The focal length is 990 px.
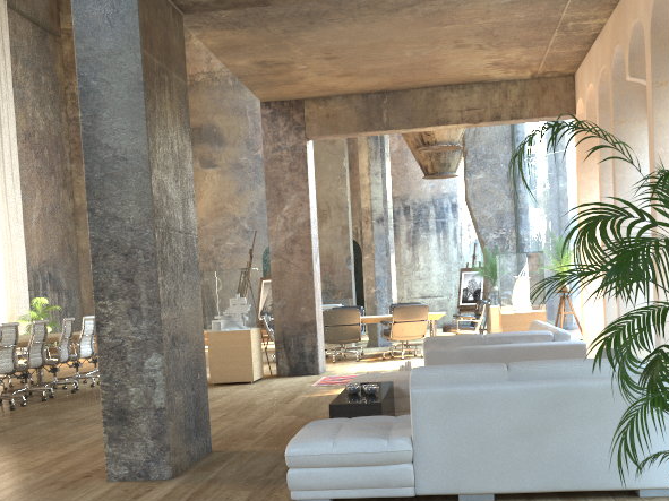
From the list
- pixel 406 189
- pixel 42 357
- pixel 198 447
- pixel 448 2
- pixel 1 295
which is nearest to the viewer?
pixel 198 447

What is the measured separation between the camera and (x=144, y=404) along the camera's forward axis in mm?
6356

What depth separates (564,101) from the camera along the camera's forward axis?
45.0ft

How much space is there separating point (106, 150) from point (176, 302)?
110cm

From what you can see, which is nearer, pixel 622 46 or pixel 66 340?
pixel 622 46

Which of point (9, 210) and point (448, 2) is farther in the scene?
point (9, 210)

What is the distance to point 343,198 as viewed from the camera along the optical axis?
21.0 m

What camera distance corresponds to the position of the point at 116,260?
6409mm

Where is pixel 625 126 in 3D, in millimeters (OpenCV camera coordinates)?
(3064, -1290, 10838)

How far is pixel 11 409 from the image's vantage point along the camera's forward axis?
447 inches

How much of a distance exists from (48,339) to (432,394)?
911cm

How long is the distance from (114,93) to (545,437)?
3435 millimetres

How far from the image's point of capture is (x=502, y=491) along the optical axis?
5153 millimetres

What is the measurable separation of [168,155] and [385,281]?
44.4 feet

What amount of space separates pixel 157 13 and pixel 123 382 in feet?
8.19

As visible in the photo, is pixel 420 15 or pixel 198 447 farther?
pixel 420 15

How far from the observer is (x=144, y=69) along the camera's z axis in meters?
6.45

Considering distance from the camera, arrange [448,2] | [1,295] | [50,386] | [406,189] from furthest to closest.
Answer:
[406,189], [1,295], [50,386], [448,2]

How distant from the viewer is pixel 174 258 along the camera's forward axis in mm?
6811

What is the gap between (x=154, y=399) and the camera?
20.8 feet

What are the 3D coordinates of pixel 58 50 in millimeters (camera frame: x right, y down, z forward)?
(-7748, -5561, 28493)

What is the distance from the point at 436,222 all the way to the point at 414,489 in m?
22.3

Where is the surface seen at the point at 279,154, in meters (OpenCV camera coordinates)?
(-0.78, -1.32, 14.14)
